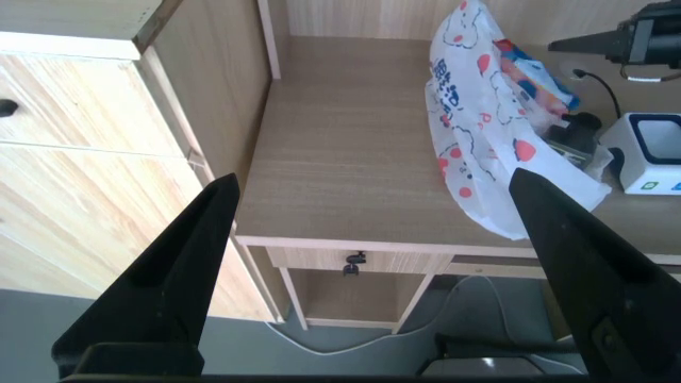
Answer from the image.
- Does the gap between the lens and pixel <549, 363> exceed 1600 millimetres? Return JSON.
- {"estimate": false}
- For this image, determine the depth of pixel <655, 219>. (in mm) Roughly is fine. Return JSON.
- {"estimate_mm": 508}
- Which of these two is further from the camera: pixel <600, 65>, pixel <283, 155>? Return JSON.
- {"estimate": "pixel <600, 65>"}
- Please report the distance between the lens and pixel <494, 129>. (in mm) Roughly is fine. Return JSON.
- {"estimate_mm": 446}
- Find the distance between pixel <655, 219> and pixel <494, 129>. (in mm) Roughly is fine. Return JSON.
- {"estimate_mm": 295}
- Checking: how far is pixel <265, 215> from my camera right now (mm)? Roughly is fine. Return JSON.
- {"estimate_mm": 500}
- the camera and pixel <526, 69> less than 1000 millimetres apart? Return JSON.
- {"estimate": true}
